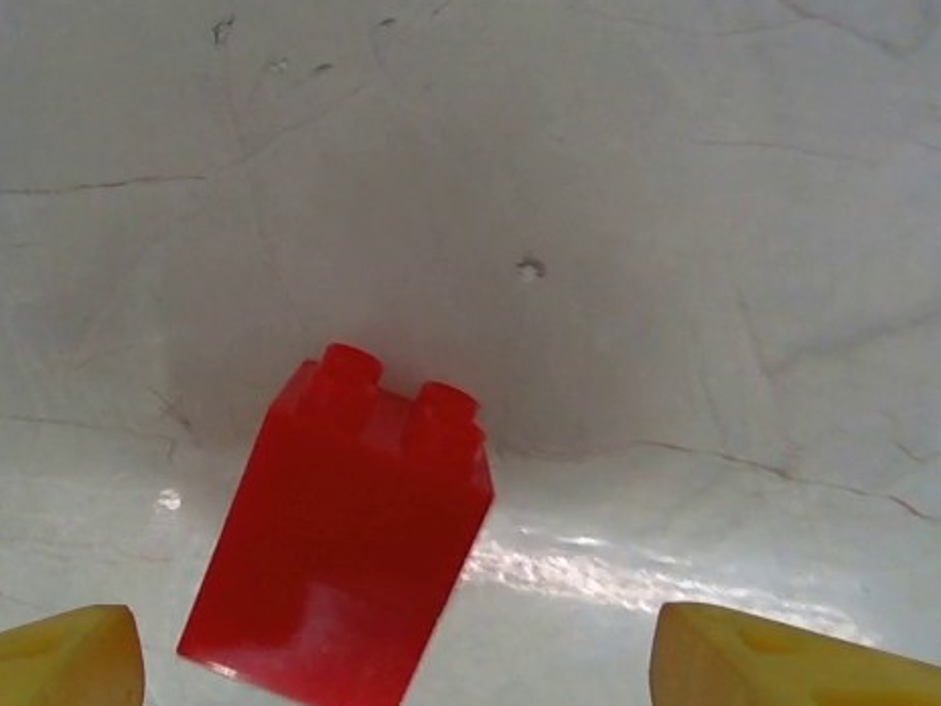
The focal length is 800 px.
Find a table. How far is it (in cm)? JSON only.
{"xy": [605, 102], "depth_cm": 12.2}
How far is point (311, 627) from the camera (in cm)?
10.6
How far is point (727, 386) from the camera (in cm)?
12.9
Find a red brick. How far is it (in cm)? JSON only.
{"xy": [339, 538], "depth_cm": 10.4}
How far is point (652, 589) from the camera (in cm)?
13.6
